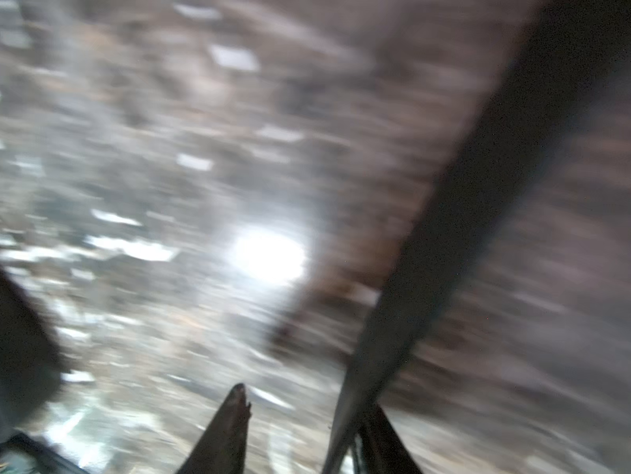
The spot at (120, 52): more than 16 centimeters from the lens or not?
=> No
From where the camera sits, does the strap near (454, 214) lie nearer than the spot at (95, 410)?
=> Yes
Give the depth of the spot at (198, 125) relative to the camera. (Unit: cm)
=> 7.6
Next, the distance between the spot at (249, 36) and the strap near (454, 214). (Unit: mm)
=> 63
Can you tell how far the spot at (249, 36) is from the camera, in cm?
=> 6.4
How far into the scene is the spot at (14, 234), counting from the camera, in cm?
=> 12.3
